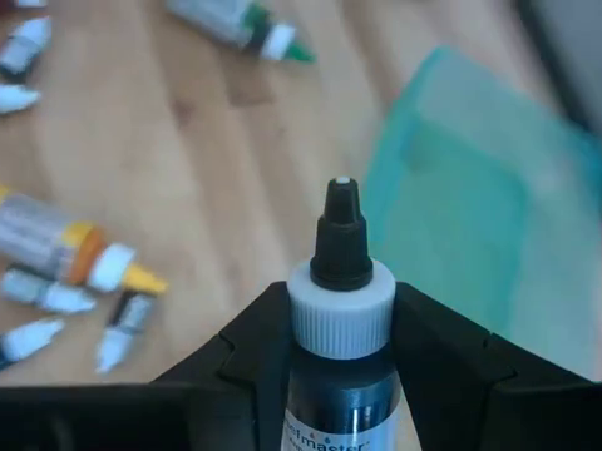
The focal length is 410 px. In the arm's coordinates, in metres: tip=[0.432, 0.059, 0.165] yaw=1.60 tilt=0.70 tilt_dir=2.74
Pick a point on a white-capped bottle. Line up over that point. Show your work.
White-capped bottle: pixel (340, 328)
Going straight down, the gripper lands at: (340, 297)
Gap right in the picture ≈ -0.006 m
Gap up in the picture ≈ -0.009 m
Picture right, in the arm's axes = (cos(yaw), sin(yaw)) = (cos(1.60), sin(1.60)) = (-0.029, 1.000)
Picture up, in the arm's axes = (-sin(yaw), cos(yaw)) = (-1.000, -0.029)
Move = gap right · picture right + gap up · picture up = -0.006 · (-0.029, 1.000) + (-0.009) · (-1.000, -0.029) = (0.009, -0.006) m
Goal = tip + move = (0.432, 0.059) + (0.009, -0.006) = (0.441, 0.053) m
Distance to move = √(0.009² + (-0.006)²) = 0.011 m
Lined up before moving (within 0.02 m)? 0.011 < 0.02, so yes
